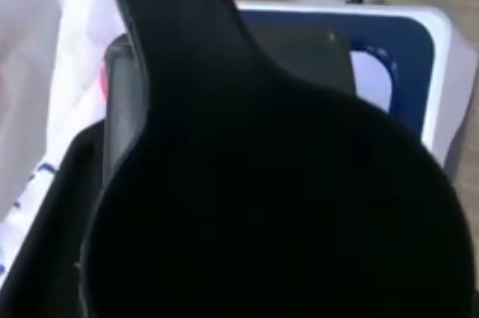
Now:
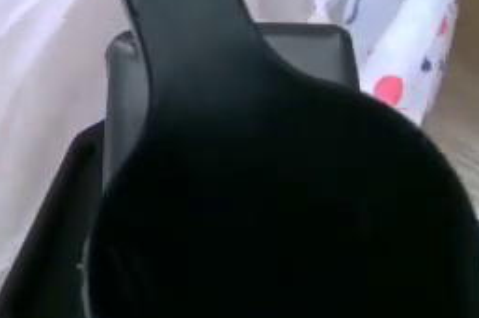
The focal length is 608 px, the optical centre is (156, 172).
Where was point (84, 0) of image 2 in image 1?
out of view
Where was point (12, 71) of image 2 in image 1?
out of view
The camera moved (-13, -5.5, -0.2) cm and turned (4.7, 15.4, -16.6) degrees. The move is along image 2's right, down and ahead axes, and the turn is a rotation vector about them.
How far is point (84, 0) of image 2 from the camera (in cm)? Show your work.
In image 1: out of view, so can't triangulate
Depth ≈ 29.5 cm
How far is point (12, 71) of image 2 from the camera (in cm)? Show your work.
In image 1: out of view, so can't triangulate
Depth ≈ 28.7 cm
